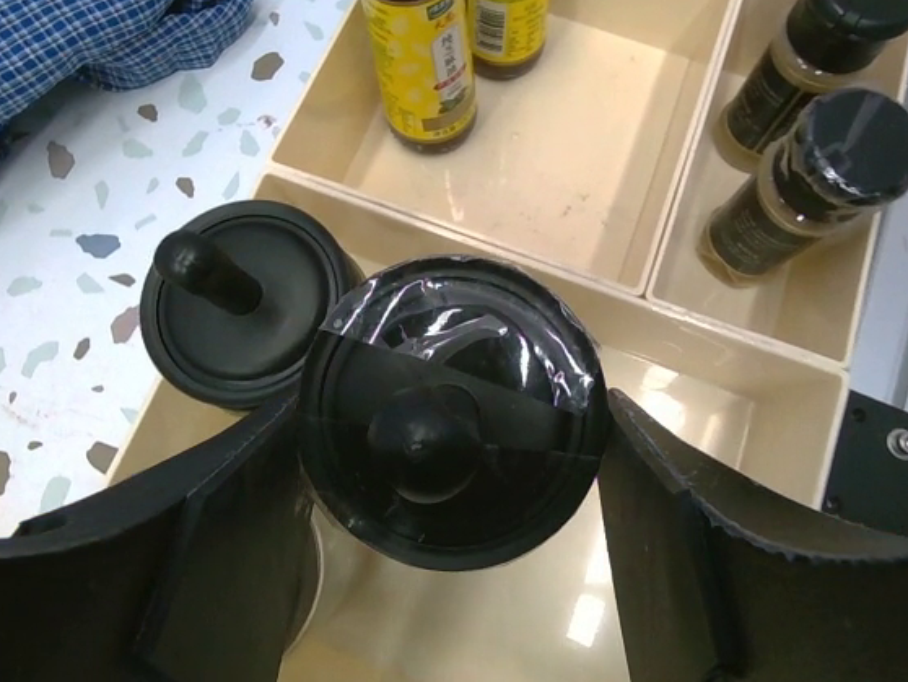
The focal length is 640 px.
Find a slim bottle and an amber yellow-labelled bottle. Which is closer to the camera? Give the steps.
Slim bottle: at (846, 161), depth ~ 19.7 cm
Amber yellow-labelled bottle: at (412, 2), depth ~ 22.3 cm
Comparison: 19.7 < 22.3
Closer: slim bottle
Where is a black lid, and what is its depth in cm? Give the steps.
Location: (243, 284)
Edge pixels: (183, 389), (293, 206)
Size in the image = sqrt((293 - 183)**2 + (389 - 206)**2) = 214 px
Actual size ~ 6.0 cm
Depth = focal length * actual size / size in the image = 640 * 6.0 / 214 = 17.9 cm
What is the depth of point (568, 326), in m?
0.129
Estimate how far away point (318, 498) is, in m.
0.121
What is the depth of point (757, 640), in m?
0.060
